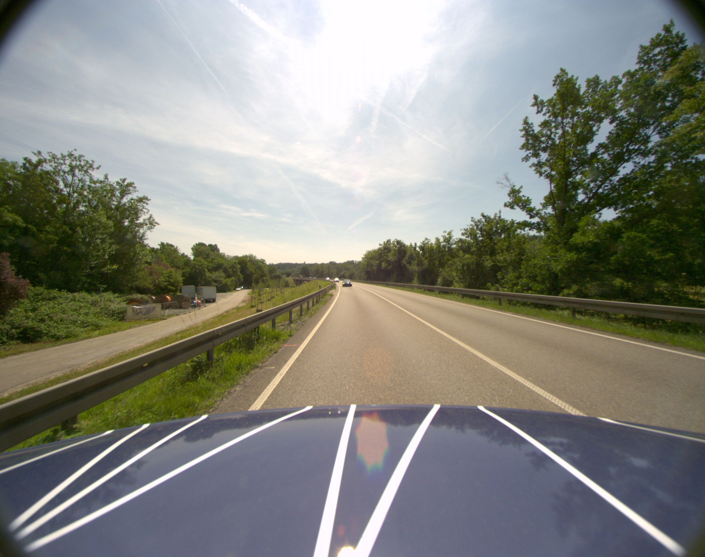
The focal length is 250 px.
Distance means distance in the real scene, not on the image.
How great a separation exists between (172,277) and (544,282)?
202ft

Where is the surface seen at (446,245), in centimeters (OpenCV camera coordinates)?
(1121, -425, 2991)

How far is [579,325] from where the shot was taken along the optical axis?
748cm

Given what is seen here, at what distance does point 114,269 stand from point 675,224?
49.3 m

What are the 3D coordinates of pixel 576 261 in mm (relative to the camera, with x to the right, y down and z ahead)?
(9400, -834, 10451)

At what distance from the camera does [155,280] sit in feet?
152

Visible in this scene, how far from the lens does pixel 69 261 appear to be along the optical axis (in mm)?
28341

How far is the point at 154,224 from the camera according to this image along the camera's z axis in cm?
3973

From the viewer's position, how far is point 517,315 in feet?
32.3

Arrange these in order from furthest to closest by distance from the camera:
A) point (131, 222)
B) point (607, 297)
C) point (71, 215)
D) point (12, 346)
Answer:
point (131, 222) → point (71, 215) → point (12, 346) → point (607, 297)

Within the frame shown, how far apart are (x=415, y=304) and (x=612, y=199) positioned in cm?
1107

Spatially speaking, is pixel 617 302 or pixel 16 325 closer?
pixel 617 302

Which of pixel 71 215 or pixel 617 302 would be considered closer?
pixel 617 302

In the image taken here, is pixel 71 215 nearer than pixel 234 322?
No

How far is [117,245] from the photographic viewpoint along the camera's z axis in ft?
117

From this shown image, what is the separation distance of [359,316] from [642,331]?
10032 mm

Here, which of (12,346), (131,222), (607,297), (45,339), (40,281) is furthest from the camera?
(131,222)

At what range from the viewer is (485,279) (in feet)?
69.0

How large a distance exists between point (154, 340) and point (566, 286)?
26621mm

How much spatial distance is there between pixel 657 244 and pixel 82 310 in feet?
134

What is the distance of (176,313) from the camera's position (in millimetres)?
34981

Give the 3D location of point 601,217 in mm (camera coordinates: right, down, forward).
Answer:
(10464, -2701, 10464)

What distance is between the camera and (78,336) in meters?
19.8
